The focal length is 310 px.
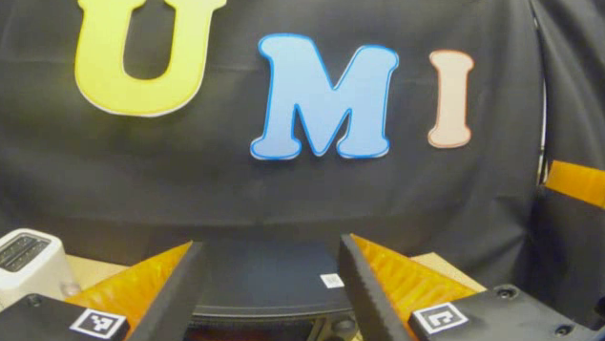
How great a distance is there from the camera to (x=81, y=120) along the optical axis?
0.544 metres

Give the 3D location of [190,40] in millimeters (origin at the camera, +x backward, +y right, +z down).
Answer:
(-561, -237, -308)

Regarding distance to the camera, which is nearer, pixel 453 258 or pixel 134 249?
pixel 134 249

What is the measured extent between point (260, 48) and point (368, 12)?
30.3 centimetres

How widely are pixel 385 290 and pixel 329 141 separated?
0.650 meters

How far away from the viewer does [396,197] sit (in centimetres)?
83.2

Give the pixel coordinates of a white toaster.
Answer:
(20, 262)

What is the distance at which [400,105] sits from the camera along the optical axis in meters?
0.761

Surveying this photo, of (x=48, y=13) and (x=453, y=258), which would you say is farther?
(x=453, y=258)

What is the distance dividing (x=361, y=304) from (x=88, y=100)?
68.5cm

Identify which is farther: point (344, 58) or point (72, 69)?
point (344, 58)

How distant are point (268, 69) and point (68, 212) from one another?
64.2 cm

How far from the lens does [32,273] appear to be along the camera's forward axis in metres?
0.346

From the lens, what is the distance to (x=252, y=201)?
0.722 m

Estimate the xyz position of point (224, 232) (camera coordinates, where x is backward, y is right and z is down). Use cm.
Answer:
(-72.3, -18.4, 17.9)

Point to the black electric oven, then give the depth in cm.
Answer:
(269, 292), 44.3 cm

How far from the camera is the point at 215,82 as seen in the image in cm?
61.6

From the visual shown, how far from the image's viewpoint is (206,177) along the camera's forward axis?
0.674 m

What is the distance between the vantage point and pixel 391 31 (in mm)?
692
